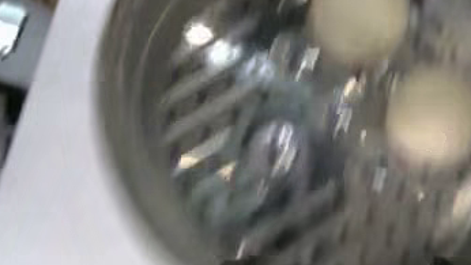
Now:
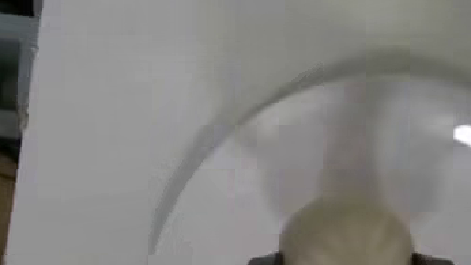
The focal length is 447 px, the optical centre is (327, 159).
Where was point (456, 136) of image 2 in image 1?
out of view
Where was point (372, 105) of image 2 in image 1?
out of view
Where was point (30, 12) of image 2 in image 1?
out of view
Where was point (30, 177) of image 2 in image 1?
out of view
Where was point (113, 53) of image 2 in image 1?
out of view
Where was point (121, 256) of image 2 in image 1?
out of view
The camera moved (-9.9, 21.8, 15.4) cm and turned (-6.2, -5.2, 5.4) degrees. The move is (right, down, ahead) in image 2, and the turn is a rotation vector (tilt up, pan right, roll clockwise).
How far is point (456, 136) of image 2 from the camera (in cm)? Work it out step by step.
Same point in image 1: out of view, so can't triangulate
Depth by eye ≈ 30.9 cm
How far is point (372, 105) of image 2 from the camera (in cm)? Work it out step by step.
Same point in image 1: out of view, so can't triangulate
Depth by eye ≈ 30.0 cm
